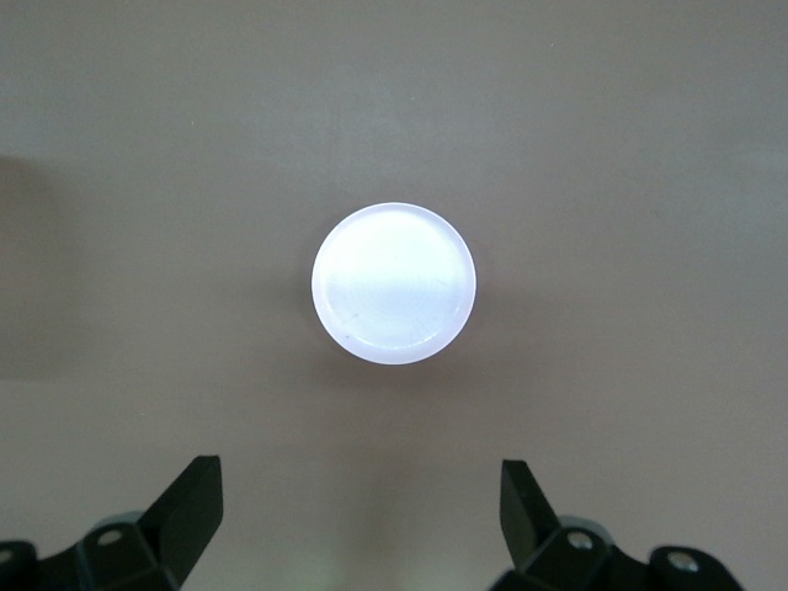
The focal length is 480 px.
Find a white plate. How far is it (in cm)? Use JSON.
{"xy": [392, 273], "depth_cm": 54.4}
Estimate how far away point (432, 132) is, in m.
0.523
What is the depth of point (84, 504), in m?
0.593
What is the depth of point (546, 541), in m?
0.111
